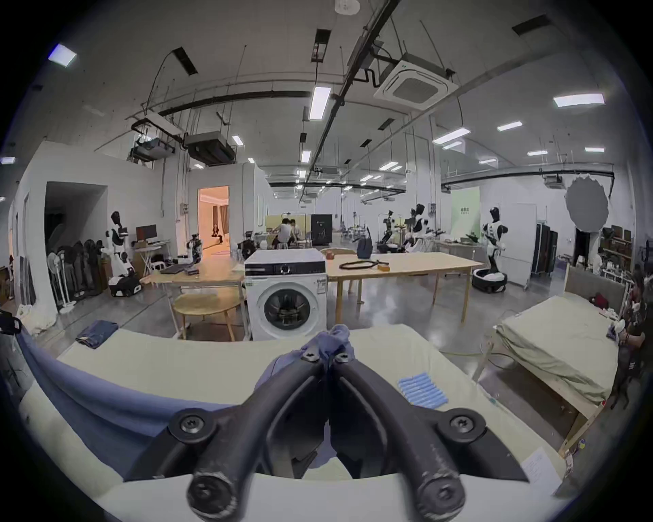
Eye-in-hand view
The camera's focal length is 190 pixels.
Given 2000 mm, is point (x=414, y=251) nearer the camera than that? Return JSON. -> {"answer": false}
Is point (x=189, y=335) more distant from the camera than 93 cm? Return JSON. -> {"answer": true}
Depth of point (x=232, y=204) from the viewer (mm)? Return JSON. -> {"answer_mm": 5635}
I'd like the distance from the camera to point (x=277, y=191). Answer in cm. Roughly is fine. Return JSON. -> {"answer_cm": 805}
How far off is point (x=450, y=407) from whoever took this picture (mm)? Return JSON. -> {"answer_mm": 430}
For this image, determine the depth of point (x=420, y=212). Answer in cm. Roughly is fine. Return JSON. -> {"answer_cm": 390}
